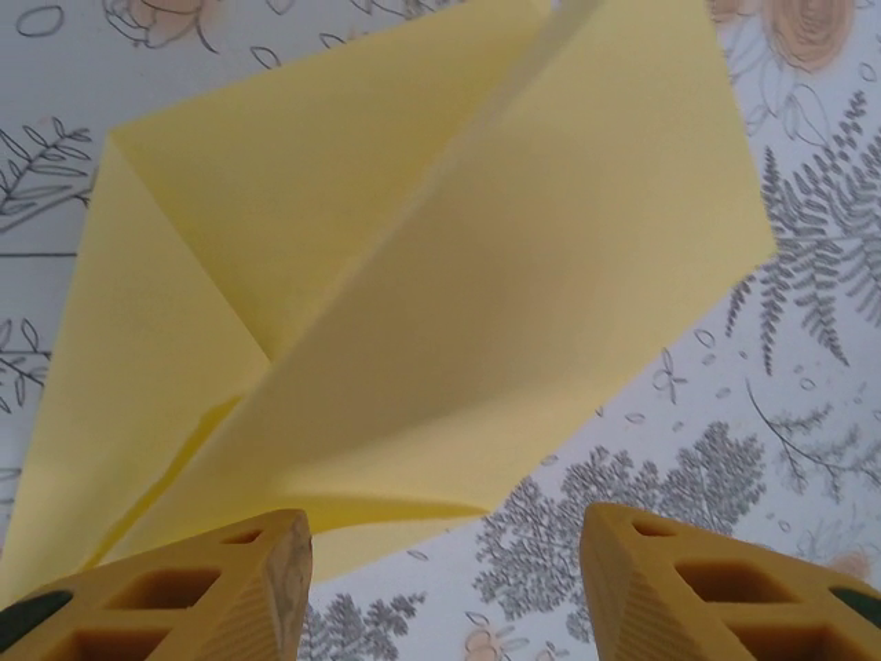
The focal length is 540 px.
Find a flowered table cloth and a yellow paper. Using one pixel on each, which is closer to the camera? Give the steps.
Flowered table cloth: at (745, 437), depth ≈ 19.5 cm
Yellow paper: at (362, 234), depth ≈ 12.9 cm
Compare the depths: 12.9 < 19.5
Closer: yellow paper
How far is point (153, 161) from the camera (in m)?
0.111
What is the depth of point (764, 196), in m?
0.175
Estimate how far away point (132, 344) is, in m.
0.114
